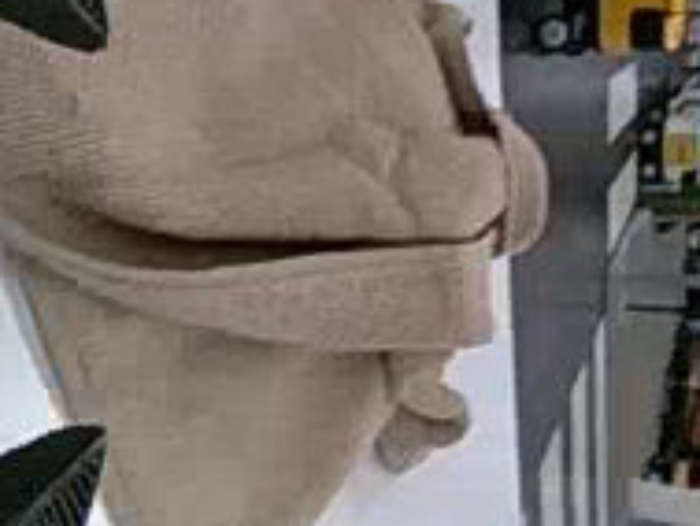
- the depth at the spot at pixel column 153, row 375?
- 275 mm.
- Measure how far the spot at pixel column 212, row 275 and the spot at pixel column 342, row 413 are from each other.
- 115 mm.
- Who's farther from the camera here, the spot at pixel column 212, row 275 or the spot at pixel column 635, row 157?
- The spot at pixel column 635, row 157.
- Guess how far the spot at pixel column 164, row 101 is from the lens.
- 258 mm.
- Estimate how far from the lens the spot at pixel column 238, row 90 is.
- 282 mm.
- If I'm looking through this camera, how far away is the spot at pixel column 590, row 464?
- 5914 mm.
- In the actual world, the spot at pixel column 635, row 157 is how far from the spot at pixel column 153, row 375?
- 8393 mm.
